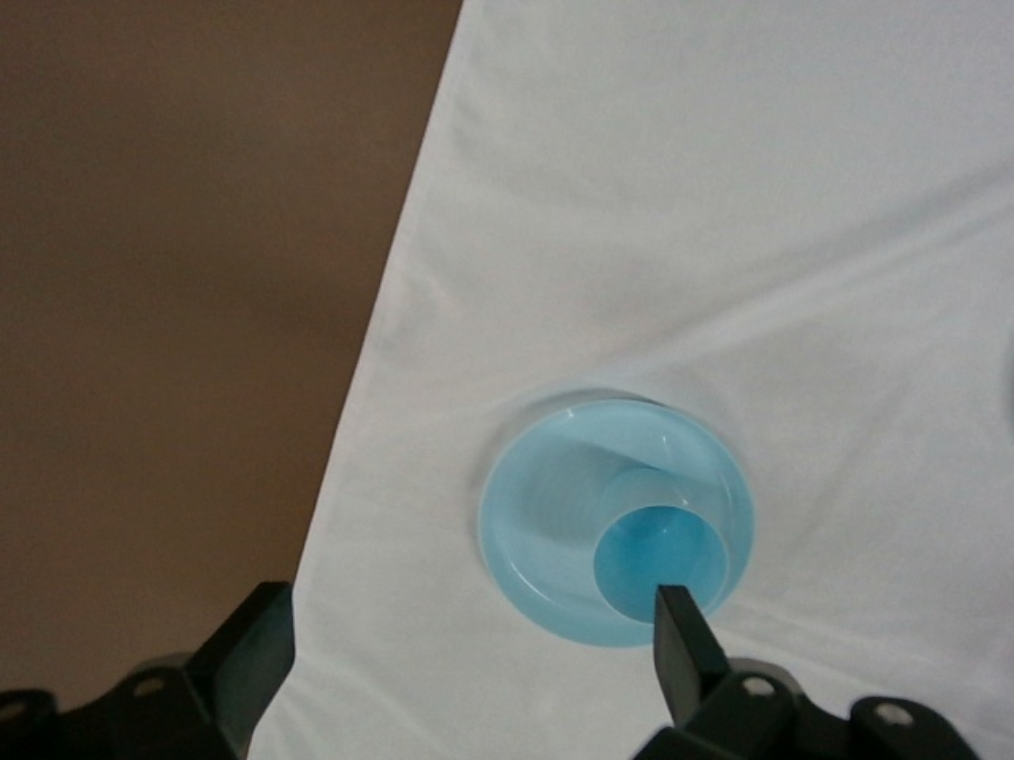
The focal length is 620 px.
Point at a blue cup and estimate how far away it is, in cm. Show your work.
Location: (618, 499)
Edge pixels: (496, 581), (733, 460)
Span in the image = sqrt((733 - 496)**2 + (581 - 460)**2) = 266 px
True span ~ 18.7 cm
Distance = focal length * true span / span in the image = 620 * 18.7 / 266 = 43.6 cm
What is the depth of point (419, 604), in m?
0.463
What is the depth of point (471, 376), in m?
0.414
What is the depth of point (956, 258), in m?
0.366
